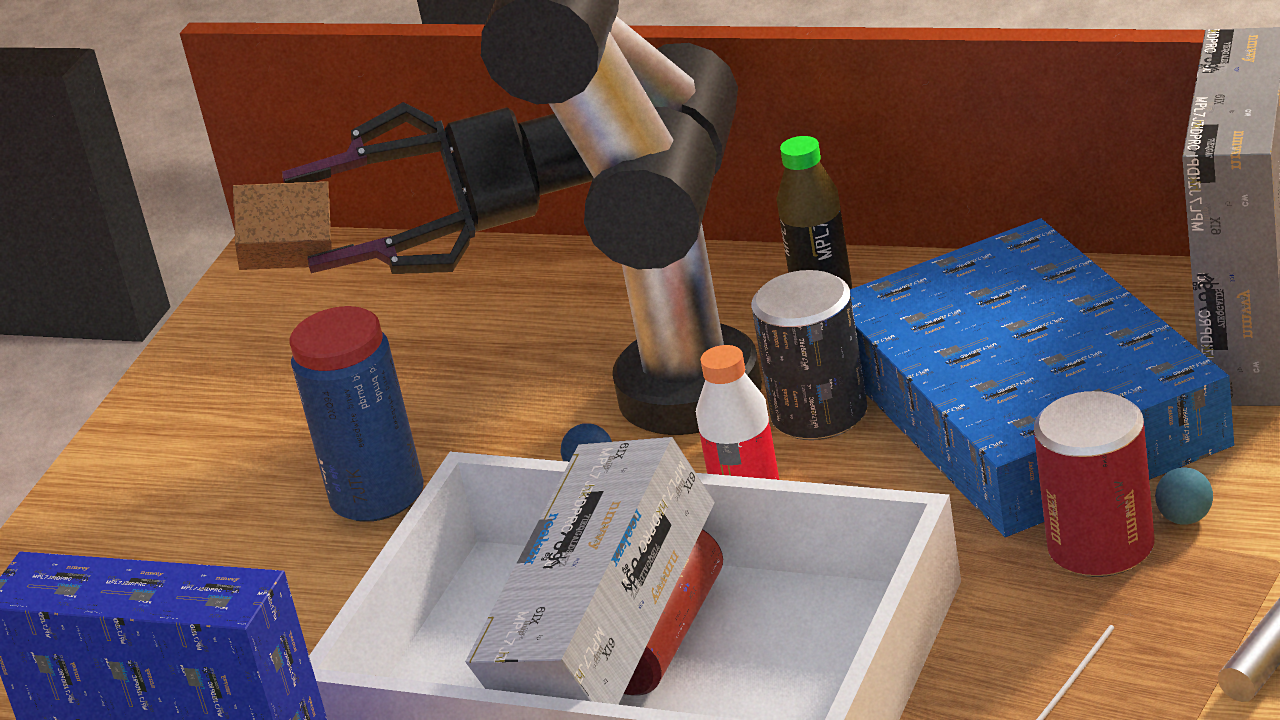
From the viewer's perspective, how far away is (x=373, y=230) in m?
2.660

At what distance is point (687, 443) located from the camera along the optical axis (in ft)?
7.559

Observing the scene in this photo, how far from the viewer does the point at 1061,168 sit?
2398 mm

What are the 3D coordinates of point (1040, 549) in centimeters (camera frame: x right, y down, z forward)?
(28.1, 13.3, 212.1)

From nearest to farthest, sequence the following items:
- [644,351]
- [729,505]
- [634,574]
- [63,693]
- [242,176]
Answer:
1. [63,693]
2. [634,574]
3. [729,505]
4. [644,351]
5. [242,176]

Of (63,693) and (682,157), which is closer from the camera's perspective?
(63,693)

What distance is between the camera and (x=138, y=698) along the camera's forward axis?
5.994ft

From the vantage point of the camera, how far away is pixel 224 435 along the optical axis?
7.947ft

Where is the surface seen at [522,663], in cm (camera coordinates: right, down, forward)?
(-7.6, 19.5, 194.8)

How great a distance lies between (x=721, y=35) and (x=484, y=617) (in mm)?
554

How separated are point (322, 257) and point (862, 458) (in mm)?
439

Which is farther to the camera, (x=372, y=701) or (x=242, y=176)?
(x=242, y=176)

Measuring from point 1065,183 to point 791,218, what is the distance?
8.82 inches

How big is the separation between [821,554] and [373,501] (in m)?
0.360

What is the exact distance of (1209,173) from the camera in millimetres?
2120

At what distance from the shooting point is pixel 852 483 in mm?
2224

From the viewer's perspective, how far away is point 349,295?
2.573 m
